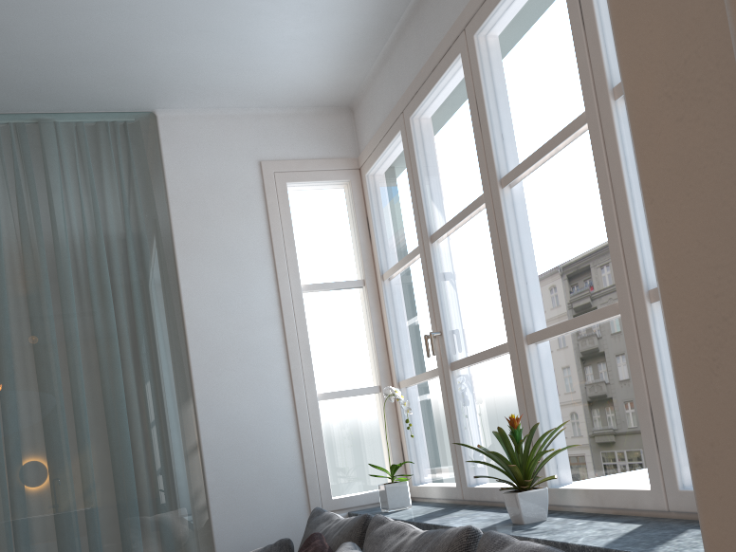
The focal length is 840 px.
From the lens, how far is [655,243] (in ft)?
1.71

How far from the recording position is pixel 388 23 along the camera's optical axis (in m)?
3.56

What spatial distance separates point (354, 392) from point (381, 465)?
1100 inches

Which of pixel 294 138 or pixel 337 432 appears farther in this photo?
pixel 337 432

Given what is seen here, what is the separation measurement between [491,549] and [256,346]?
7.87 feet

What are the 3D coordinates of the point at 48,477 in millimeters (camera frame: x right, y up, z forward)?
(-1358, -858, 3574)

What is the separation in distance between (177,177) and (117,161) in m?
0.27

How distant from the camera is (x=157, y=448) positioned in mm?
3719

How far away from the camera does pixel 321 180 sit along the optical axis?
166 inches

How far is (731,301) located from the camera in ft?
1.50

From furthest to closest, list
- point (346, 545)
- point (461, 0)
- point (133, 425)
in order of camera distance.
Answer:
point (133, 425), point (461, 0), point (346, 545)

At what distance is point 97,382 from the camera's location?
372 cm

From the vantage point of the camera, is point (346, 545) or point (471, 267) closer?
point (346, 545)

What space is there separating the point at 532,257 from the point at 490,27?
54.4 feet

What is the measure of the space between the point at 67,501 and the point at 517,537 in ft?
7.25

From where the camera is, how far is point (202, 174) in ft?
13.3

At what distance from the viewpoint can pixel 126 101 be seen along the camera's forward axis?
394 cm

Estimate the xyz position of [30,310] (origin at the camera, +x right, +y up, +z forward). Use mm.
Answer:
(-1455, -155, 3719)

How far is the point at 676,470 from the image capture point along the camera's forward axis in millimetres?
1997

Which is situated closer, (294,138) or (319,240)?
(294,138)

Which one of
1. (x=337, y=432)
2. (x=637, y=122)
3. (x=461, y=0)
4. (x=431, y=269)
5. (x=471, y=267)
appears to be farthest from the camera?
(x=337, y=432)

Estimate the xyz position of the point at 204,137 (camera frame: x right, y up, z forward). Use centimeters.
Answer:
(-77, 65, 411)

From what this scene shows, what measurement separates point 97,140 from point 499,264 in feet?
6.84
